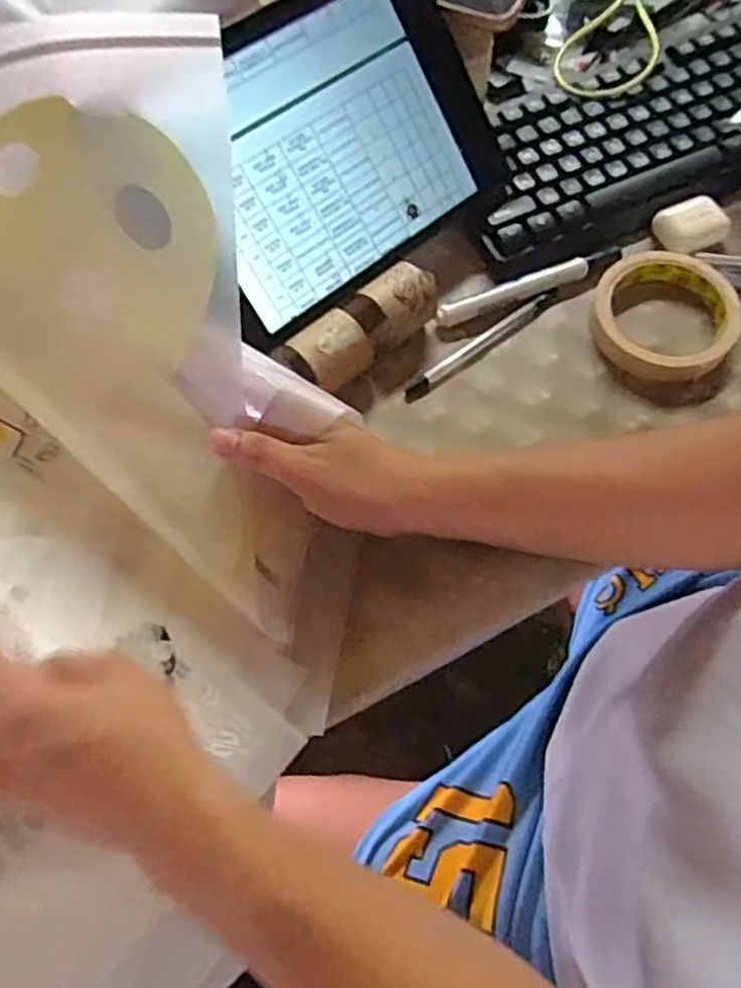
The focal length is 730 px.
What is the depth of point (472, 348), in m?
0.49
